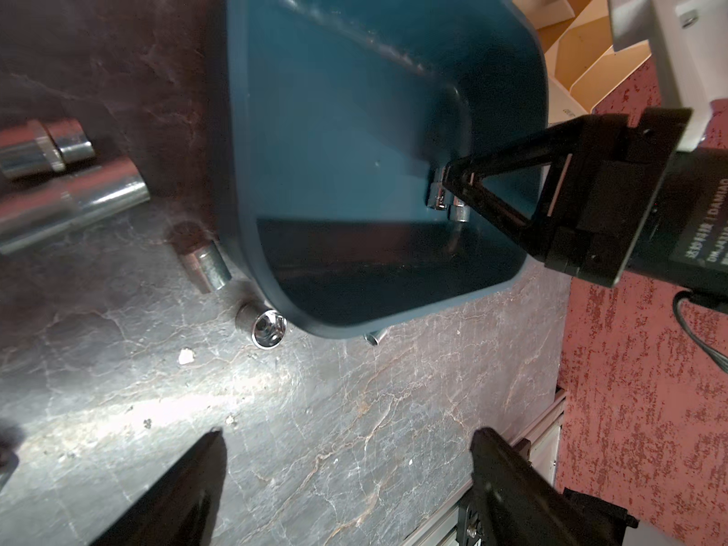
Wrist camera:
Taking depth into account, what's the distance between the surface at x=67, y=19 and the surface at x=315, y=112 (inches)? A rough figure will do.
4 inches.
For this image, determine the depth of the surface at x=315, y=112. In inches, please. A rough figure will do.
7 inches.
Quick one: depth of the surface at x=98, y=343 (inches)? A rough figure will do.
5 inches.
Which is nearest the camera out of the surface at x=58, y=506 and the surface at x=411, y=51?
The surface at x=58, y=506.
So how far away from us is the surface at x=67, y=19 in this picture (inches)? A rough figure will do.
4 inches.
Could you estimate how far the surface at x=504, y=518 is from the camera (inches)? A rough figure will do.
3 inches.
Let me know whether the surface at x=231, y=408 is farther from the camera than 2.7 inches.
Yes.
